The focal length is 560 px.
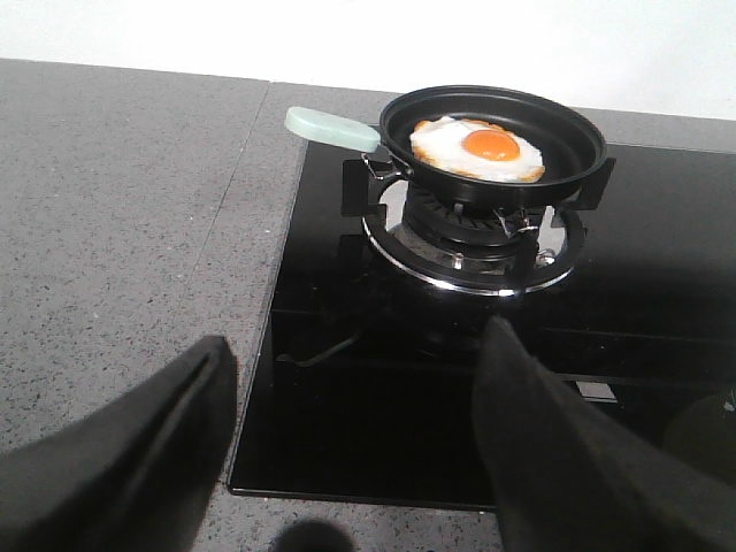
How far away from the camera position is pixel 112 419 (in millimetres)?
80

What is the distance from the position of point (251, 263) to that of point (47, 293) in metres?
0.13

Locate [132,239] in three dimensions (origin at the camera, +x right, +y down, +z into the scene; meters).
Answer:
(-0.179, -0.008, 0.431)

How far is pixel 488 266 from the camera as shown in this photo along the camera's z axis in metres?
0.41

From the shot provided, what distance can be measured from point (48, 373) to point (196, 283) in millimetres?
105

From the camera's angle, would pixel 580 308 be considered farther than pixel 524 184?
Yes

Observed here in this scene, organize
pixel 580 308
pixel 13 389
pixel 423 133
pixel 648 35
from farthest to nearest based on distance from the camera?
pixel 648 35
pixel 423 133
pixel 580 308
pixel 13 389

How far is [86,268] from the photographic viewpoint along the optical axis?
1.318 ft

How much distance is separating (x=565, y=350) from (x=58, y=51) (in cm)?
65.5

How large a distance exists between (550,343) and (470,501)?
12.9cm

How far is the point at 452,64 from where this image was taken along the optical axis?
2.199 feet

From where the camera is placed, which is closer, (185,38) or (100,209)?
(100,209)

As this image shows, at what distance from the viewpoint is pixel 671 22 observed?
0.63 m

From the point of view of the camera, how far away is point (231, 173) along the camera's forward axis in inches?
20.34

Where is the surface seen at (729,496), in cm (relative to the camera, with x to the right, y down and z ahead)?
(4.3, 2.9, 6.7)

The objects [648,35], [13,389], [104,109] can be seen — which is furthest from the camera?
[648,35]

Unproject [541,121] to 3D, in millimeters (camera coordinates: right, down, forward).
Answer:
(142, -107, 468)

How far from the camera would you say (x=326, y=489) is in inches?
11.16

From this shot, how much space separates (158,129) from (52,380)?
315 millimetres

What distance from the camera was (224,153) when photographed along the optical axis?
1.784 feet

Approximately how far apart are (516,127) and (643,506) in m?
0.44

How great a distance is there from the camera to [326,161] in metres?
0.54

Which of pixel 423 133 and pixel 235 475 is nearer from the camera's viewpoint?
pixel 235 475
